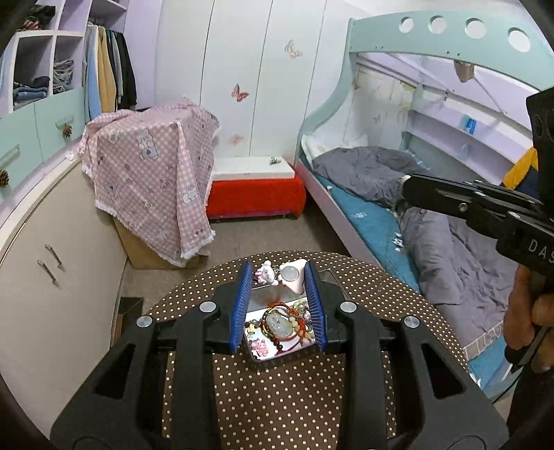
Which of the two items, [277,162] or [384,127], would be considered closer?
[277,162]

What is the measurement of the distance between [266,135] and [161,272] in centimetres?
120.1

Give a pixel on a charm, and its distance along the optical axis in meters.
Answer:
(281, 274), 0.124 meters

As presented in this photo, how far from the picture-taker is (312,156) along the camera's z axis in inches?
57.69

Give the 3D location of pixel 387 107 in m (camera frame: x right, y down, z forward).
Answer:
(1.000, -0.982, 1.597)

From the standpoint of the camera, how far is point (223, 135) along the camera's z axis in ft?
4.789

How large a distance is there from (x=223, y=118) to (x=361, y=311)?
1.554 metres

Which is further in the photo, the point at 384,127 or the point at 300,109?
the point at 384,127

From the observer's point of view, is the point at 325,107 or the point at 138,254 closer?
the point at 138,254

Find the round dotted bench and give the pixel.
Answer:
(277, 408)

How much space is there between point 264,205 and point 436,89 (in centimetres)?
192.1

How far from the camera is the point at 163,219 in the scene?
87.0cm

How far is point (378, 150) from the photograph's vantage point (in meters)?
1.476

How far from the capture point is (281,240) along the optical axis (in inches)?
57.41

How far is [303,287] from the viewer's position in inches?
4.62

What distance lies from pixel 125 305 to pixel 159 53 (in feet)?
5.092

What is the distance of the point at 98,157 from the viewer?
2.090 feet

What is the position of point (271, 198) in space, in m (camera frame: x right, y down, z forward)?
(-0.044, -0.109, 1.471)

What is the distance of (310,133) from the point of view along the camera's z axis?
5.152 ft

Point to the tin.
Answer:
(262, 357)
